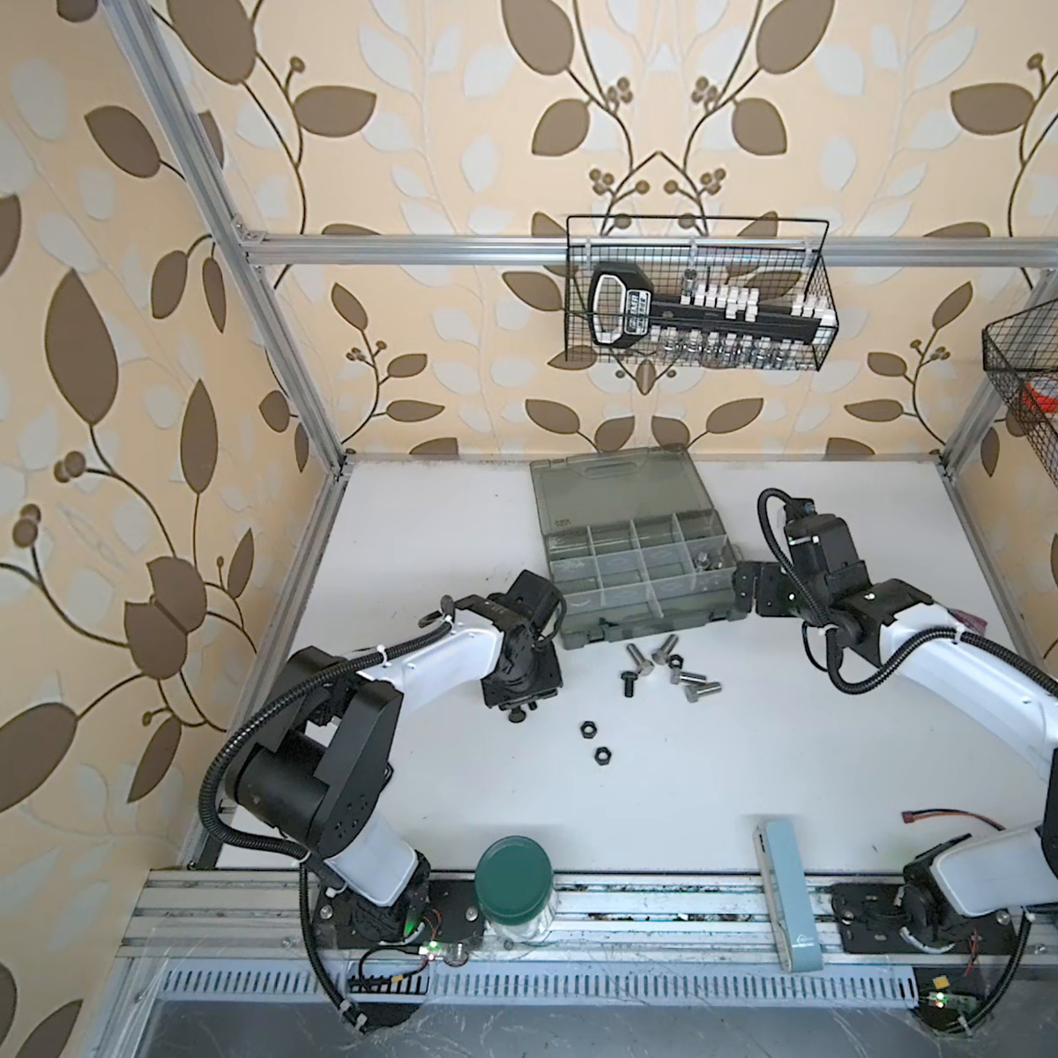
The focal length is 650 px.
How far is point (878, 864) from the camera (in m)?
0.798
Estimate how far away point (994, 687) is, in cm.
51.0
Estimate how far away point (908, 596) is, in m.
0.627
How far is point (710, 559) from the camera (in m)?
1.060
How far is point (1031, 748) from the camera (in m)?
0.479
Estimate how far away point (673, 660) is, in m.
0.961
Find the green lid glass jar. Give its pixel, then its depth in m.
(512, 864), 0.697 m
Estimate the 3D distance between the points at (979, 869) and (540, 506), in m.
0.783
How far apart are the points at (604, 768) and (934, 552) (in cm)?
65.8
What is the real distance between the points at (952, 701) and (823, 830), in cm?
33.8
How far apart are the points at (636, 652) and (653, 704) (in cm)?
7.9
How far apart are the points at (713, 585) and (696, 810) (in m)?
0.339
